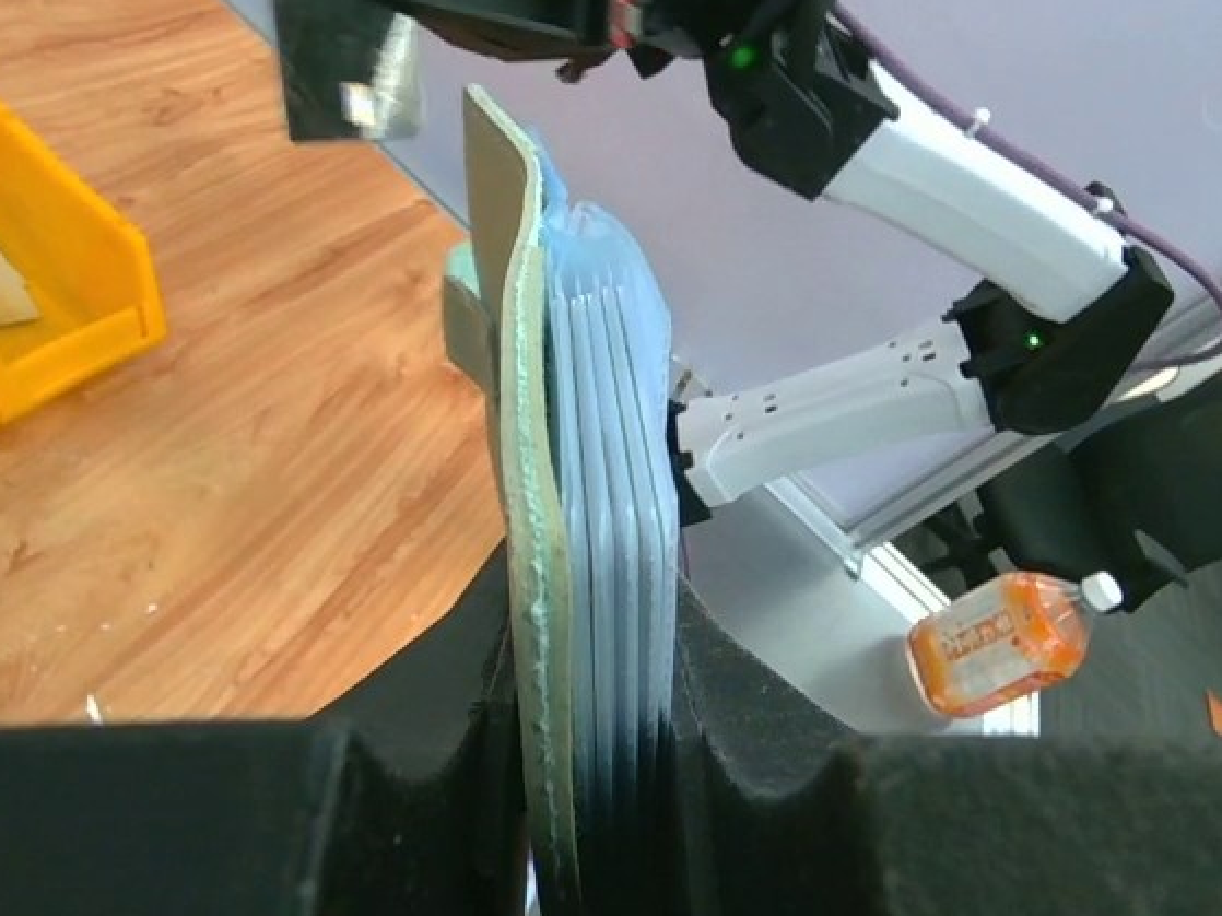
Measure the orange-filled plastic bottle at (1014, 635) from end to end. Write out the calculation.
Physical size ≈ 20.0 cm
Edge pixels: (917, 675), (1121, 591)
Apparent size = sqrt((1121 - 917)^2 + (675 - 591)^2) = 221 px
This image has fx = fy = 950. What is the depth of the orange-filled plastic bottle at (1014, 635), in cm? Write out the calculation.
Distance from the camera = focal length * physical size / apparent size = 950 * 20.0 / 221 = 86.0 cm
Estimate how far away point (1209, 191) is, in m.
0.73
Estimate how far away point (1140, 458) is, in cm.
252.1
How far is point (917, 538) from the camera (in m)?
2.74
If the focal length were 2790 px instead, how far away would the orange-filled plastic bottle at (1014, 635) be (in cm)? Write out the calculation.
Distance from the camera = focal length * physical size / apparent size = 2790 * 20.0 / 221 = 252.5 cm
